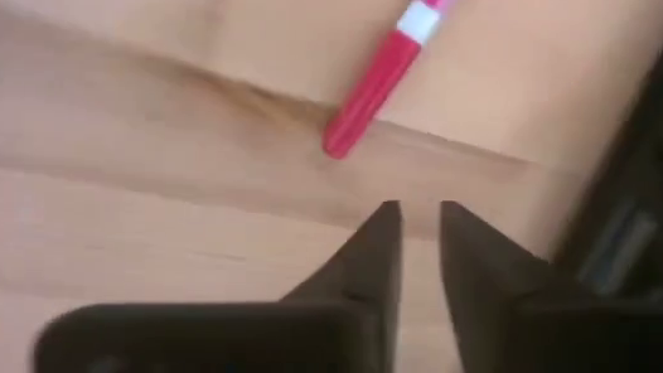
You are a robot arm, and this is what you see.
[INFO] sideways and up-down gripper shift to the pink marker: 0.0 cm to the left; 4.7 cm up
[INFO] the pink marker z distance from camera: 13.1 cm
